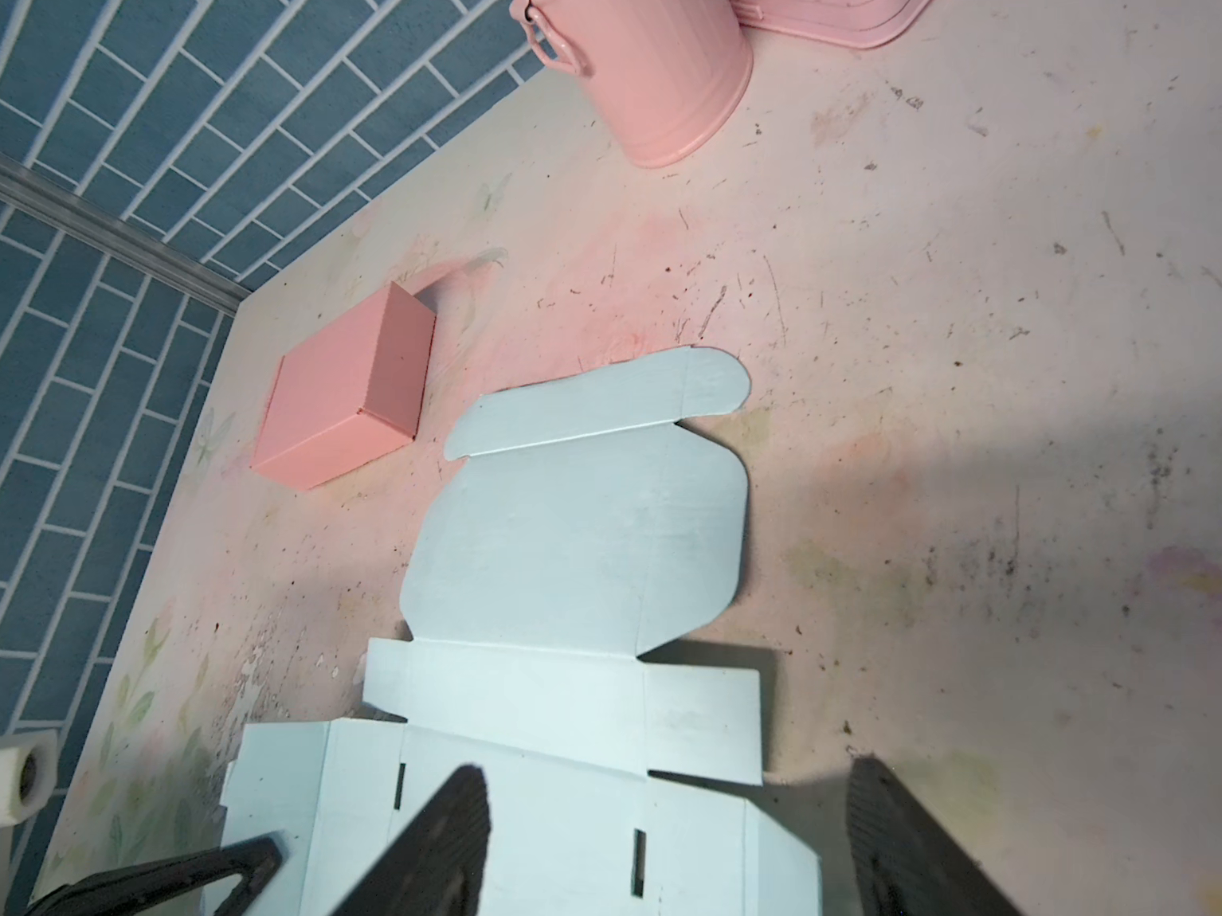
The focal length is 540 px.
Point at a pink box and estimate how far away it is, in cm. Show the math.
Pixel: (346, 397)
Endpoints: (323, 482), (378, 293)
Size in pixels = √((378 − 323)² + (482 − 293)²) = 197 px
Physical size ≈ 14.5 cm
Distance = focal length × physical size ÷ size in pixels = 540 × 14.5 ÷ 197 = 39.7 cm
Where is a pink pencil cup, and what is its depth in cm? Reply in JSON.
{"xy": [654, 46], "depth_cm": 27.0}
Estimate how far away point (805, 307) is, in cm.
24.2
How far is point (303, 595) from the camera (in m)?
0.405
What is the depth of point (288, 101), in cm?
53.1
